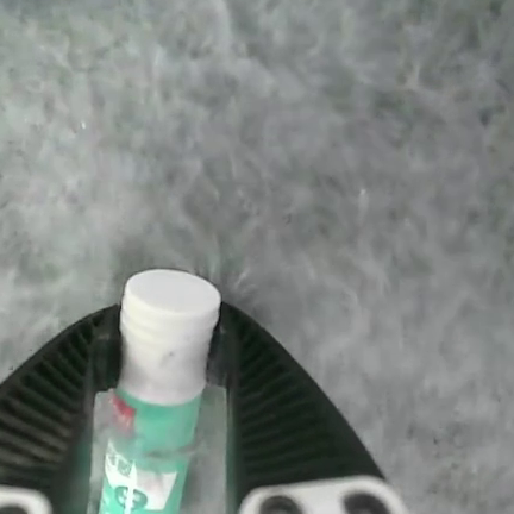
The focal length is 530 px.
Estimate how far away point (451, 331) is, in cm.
12.5
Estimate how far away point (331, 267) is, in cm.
11.9
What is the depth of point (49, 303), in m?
0.124
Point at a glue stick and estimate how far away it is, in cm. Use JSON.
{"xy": [169, 307], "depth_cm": 10.7}
